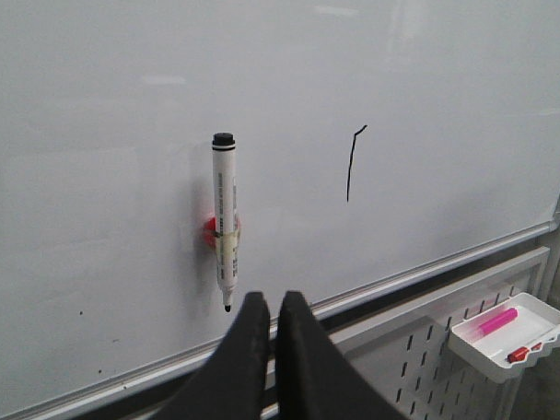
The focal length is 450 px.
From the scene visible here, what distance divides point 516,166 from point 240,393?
0.584 metres

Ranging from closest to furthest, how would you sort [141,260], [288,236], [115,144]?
[115,144] → [141,260] → [288,236]

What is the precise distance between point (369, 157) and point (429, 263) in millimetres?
187

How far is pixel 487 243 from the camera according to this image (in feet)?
1.947

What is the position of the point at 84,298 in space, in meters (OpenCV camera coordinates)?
(-0.124, 0.056, 0.290)

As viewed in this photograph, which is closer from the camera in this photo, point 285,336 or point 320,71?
point 285,336

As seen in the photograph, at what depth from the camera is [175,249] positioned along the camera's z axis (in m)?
0.317

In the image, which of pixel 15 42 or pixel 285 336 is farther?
pixel 15 42

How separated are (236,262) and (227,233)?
0.028 m

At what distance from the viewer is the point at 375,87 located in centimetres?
37.8

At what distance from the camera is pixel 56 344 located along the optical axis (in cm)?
29.1

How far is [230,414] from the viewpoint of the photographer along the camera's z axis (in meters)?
0.065

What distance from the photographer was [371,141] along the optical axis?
1.305 feet

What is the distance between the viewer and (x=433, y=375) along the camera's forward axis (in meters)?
0.649

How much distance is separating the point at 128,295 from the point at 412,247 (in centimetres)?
30.6

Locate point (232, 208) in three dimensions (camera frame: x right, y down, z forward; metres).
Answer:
(-0.032, -0.001, 0.306)

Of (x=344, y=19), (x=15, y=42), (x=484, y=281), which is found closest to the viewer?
(x=15, y=42)

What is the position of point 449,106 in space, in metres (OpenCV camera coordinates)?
(0.166, -0.102, 0.446)

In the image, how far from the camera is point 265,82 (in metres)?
0.314

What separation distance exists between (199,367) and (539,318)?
56.6 cm

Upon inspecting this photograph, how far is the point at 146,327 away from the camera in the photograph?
32.6cm

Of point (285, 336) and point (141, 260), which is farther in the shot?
point (141, 260)

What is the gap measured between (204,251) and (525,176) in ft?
1.498
